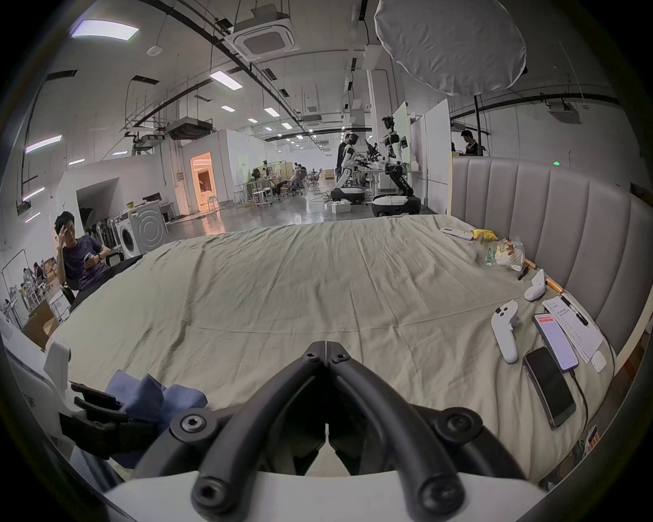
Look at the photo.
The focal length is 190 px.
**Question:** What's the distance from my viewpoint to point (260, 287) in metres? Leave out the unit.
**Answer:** 0.5

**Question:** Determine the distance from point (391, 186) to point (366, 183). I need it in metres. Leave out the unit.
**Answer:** 0.7

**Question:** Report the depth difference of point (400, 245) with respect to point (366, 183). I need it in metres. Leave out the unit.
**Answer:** -4.2

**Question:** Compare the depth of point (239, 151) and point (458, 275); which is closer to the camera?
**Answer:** point (458, 275)

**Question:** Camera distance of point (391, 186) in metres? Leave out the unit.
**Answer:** 4.6

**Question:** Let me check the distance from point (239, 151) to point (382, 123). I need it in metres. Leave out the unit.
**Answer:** 5.2

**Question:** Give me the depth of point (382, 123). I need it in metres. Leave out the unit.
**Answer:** 4.6

